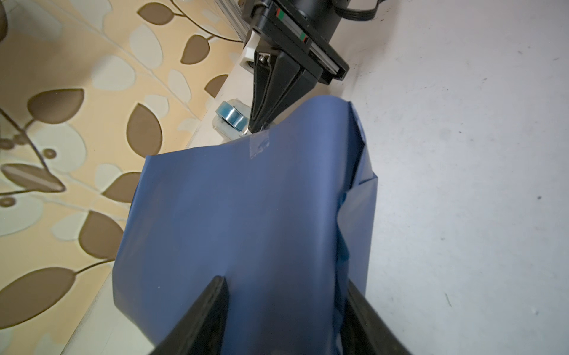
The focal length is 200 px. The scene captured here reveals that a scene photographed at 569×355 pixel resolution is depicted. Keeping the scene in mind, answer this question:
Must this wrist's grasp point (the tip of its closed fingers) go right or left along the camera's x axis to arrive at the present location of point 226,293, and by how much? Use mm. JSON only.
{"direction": "left", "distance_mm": 27}

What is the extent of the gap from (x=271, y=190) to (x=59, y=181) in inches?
18.62

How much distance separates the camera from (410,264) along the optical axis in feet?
0.399

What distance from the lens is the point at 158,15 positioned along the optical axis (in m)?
0.476

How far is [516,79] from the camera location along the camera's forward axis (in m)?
0.137

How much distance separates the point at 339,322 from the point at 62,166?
519mm

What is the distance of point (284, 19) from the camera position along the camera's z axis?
0.539ft

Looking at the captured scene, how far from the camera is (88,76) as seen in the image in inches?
15.18

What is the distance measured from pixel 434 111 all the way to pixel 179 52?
1.915 ft

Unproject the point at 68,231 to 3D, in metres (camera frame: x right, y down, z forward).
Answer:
(-0.404, 0.097, 0.371)

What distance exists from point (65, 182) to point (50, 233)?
8.7 centimetres

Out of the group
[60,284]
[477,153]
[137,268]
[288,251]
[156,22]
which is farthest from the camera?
[156,22]

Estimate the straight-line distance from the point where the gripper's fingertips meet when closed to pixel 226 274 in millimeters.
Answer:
32

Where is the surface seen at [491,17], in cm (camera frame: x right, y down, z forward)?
(18.0, -12.9, 17.2)

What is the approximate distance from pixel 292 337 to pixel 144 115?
53.5 cm

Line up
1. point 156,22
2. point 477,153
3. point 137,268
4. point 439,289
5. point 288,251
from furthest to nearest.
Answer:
point 156,22
point 137,268
point 477,153
point 439,289
point 288,251

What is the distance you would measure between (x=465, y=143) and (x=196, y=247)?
0.194 metres

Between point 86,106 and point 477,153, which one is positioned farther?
point 86,106

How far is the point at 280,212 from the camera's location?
0.328 ft

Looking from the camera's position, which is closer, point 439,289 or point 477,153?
point 439,289

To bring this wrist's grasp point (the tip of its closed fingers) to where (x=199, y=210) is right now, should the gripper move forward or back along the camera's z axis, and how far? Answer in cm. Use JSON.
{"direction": "forward", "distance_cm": 5.1}

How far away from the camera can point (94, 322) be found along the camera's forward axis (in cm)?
33.8

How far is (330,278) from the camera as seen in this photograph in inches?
3.02

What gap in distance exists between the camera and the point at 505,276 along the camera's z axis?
0.098 m

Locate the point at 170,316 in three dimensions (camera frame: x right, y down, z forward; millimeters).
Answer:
(-70, 81, 122)

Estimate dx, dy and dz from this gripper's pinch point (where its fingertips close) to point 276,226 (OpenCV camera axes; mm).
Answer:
(-4, -27, 3)

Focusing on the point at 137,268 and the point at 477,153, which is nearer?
the point at 477,153
